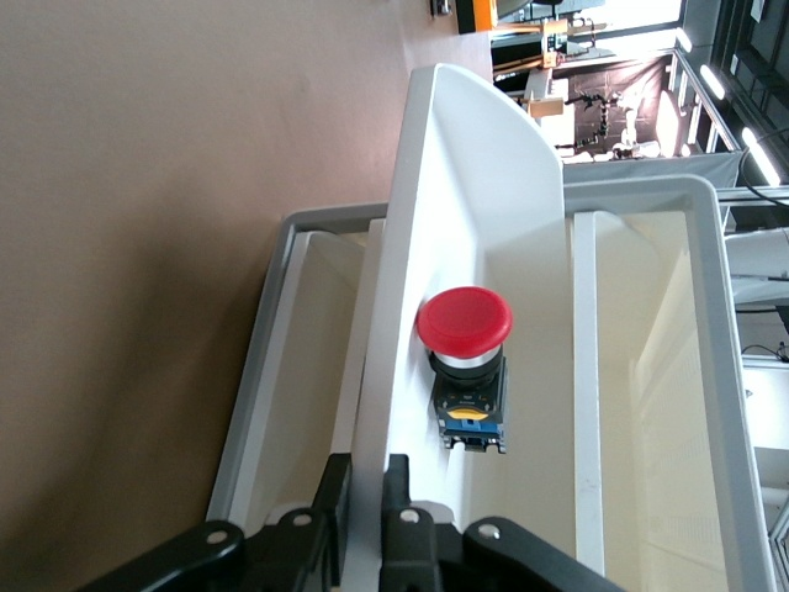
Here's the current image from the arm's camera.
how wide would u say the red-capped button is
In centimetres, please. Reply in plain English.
The width across the red-capped button works out to 3.6cm.

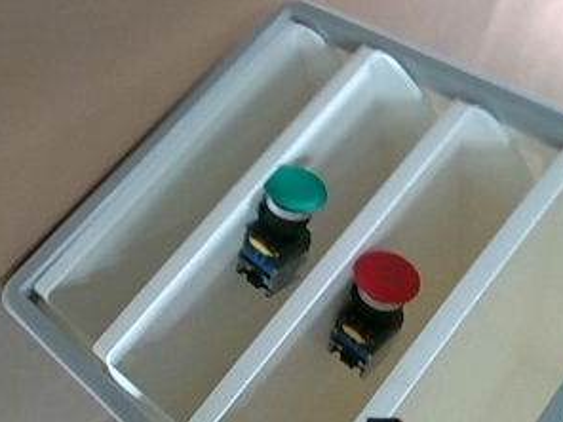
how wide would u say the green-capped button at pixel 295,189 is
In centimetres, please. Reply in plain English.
The width across the green-capped button at pixel 295,189 works out to 3.4cm.

